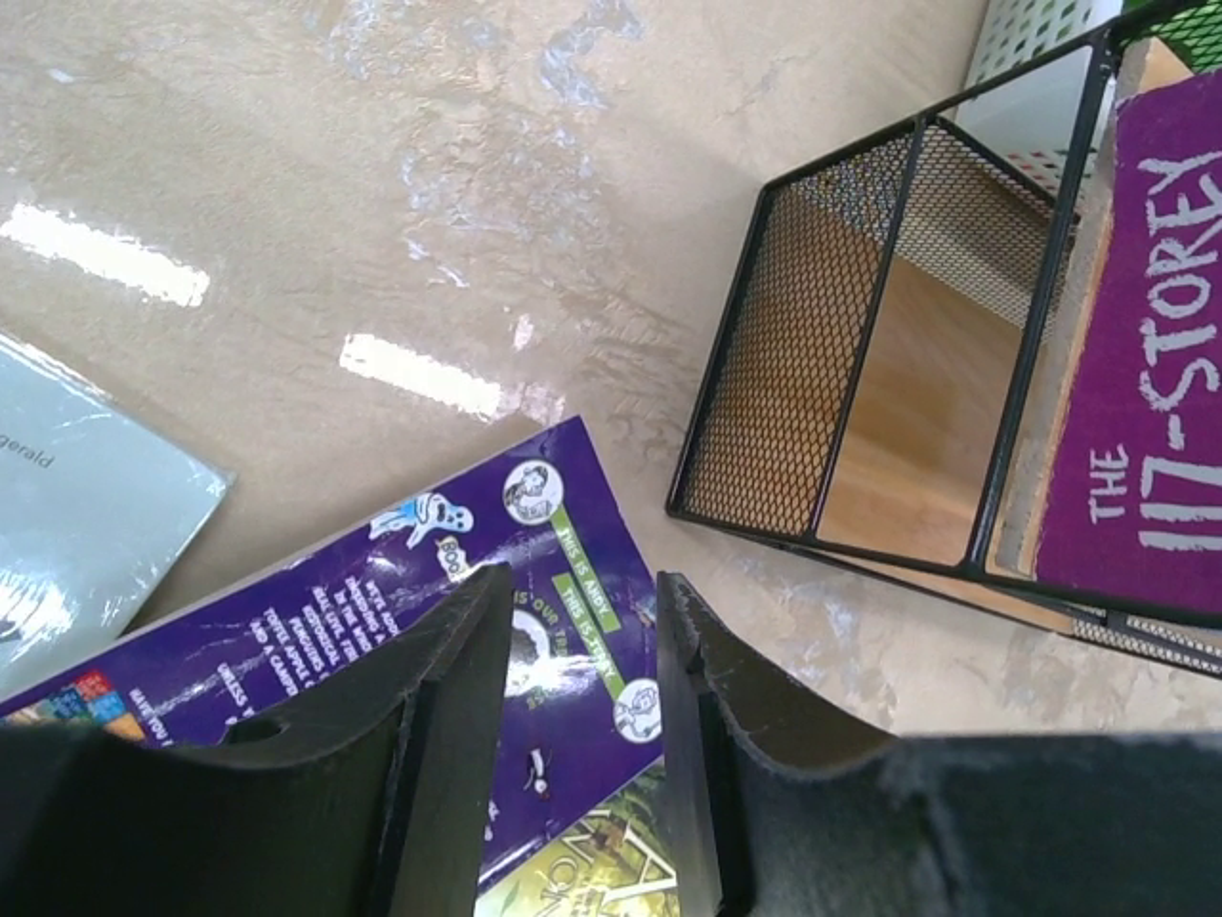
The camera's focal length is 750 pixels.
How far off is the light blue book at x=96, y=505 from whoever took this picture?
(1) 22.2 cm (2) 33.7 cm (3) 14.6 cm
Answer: 1
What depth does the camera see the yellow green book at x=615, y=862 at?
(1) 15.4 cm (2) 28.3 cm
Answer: 2
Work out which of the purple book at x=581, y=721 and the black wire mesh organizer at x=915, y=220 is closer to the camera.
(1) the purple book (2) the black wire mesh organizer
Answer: 1
